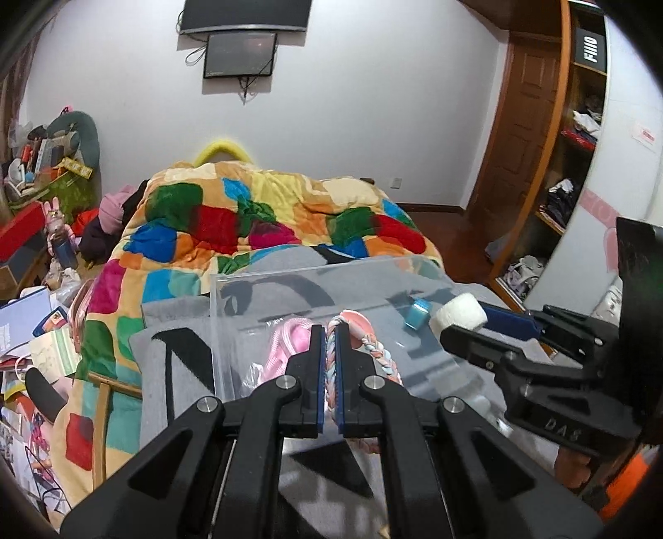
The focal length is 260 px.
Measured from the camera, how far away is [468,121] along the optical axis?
174.4 cm

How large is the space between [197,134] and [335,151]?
924mm

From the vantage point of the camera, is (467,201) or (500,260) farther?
(467,201)

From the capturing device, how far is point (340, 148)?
64.17 inches

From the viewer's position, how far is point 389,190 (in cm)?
198.7

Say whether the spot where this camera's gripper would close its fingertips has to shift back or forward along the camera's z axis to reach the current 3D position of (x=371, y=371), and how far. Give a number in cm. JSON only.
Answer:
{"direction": "back", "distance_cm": 4.5}

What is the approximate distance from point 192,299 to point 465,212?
100.43 inches

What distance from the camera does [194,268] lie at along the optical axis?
20.24 inches

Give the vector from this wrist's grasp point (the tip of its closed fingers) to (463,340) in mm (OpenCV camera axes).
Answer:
(78, 8, 0)

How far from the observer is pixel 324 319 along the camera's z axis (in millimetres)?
300

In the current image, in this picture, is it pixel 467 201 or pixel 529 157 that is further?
pixel 467 201

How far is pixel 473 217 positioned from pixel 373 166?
1.162 metres

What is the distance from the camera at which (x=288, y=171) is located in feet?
5.306

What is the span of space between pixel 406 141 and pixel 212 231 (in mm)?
1692

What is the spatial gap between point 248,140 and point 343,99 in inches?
26.49

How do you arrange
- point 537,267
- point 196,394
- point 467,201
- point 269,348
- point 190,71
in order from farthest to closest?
point 467,201 → point 537,267 → point 190,71 → point 269,348 → point 196,394

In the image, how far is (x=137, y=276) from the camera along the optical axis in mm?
411

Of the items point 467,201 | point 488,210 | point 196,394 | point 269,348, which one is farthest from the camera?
point 467,201

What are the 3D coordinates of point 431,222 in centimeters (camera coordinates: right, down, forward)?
(86.9, -40.2, 208.4)

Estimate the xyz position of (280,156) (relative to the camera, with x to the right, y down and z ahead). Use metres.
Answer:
(-0.335, -0.730, 1.528)

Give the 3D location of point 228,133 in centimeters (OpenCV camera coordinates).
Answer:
(-62.7, -82.3, 130.9)

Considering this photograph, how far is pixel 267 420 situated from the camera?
0.201 ft

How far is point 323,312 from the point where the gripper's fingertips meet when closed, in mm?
172

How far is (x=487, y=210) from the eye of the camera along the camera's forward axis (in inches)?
78.41

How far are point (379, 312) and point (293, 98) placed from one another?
1.498 m

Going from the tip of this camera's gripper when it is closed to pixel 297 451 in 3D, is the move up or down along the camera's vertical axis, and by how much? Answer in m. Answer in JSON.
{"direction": "down", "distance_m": 0.116}

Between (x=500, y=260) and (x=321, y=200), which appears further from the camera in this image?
(x=500, y=260)
